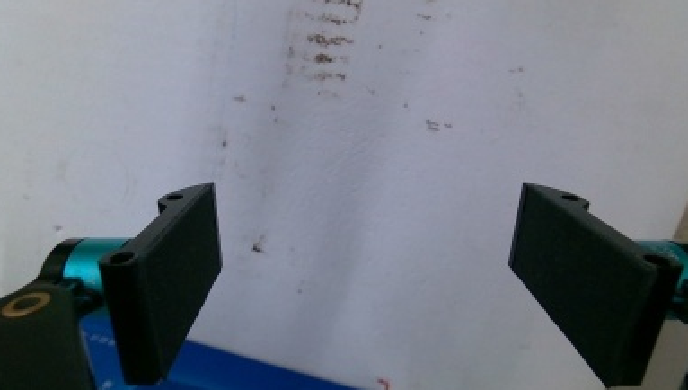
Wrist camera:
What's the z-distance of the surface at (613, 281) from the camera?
7.3 cm
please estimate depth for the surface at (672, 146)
23.7 cm
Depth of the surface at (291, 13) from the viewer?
24.1 cm
